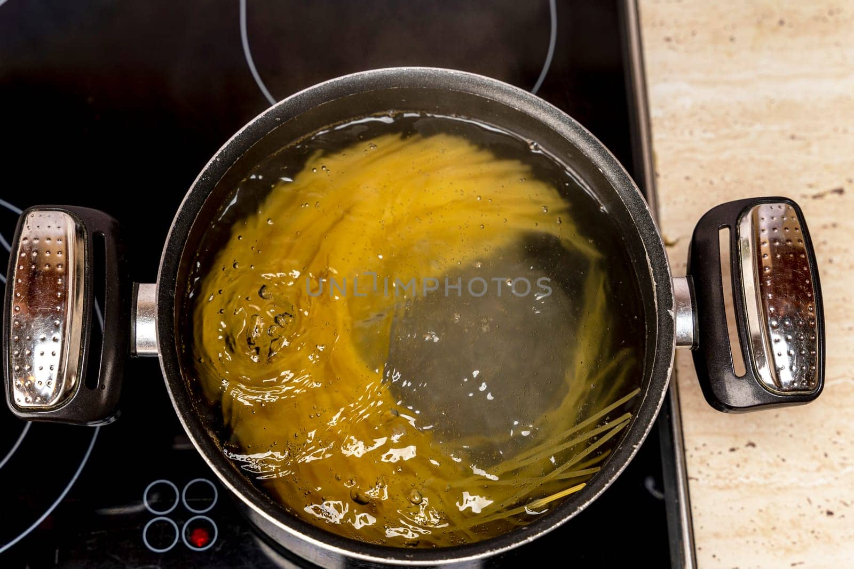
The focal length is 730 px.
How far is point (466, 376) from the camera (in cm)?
31.9
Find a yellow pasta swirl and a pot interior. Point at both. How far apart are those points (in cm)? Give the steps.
Yellow pasta swirl: pixel (347, 335), depth ≈ 31.9 cm
Pot interior: pixel (348, 106), depth ≈ 33.0 cm
Offset in the image plane ≈ 10.3 cm
Depth offset = 33.0 − 31.9 = 1.1 cm
Total distance = √(offset in the image plane² + depth offset²) = √(10.3² + 1.1²) = 10.4 cm
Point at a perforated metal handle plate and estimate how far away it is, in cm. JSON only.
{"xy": [758, 306], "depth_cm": 28.2}
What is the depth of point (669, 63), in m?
0.367
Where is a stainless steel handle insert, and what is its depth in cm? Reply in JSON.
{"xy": [46, 311], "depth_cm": 27.1}
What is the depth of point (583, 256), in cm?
33.4
